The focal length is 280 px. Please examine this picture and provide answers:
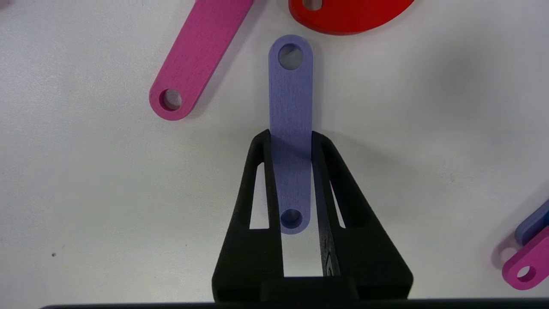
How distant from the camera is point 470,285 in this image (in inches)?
5.44

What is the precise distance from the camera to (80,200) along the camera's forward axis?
0.120 meters

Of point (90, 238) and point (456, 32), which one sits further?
point (90, 238)

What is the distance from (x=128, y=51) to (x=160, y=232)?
78mm

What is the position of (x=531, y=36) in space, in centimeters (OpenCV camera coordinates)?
(10.1, -4.5, 10.6)

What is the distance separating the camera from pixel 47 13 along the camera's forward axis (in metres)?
0.100

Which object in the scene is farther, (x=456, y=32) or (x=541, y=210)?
(x=541, y=210)

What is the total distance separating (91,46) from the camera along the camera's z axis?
103 mm

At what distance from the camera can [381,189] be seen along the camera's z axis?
0.402 ft

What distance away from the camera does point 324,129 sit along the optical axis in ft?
0.372

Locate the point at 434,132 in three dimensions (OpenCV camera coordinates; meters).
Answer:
(0.069, -0.008, 0.116)

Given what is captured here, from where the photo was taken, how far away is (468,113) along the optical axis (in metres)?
0.114

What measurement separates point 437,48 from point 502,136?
49 mm

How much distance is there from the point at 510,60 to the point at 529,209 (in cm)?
7.0

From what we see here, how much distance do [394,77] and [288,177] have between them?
0.190ft

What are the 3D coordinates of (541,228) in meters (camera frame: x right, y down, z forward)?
(0.124, 0.035, 0.126)

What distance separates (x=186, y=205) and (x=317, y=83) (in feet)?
0.251

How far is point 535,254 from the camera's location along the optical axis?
0.127 m

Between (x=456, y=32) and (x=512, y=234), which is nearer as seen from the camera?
(x=456, y=32)

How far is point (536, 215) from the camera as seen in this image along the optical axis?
0.415 feet
